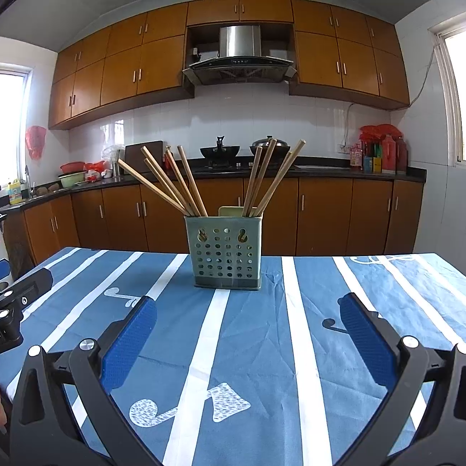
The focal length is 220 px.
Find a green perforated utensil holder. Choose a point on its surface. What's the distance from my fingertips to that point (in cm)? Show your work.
Where the fingertips would meet: pixel (251, 293), depth: about 12.9 cm
Green perforated utensil holder: pixel (224, 243), depth: about 38.2 cm
Forward = object depth - fingertip depth = 38.2 - 12.9 = 25.3 cm
Right of the fingertips: about -4.4 cm
Down from the fingertips: about -1.8 cm
Distance = sqrt(forward^2 + right^2 + down^2) = sqrt(25.3^2 + (-4.4)^2 + (-1.8)^2) = 25.7 cm
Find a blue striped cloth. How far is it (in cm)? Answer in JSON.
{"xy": [236, 377], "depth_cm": 22.5}
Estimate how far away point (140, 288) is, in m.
0.40
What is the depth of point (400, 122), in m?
1.62
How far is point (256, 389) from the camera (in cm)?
20.8
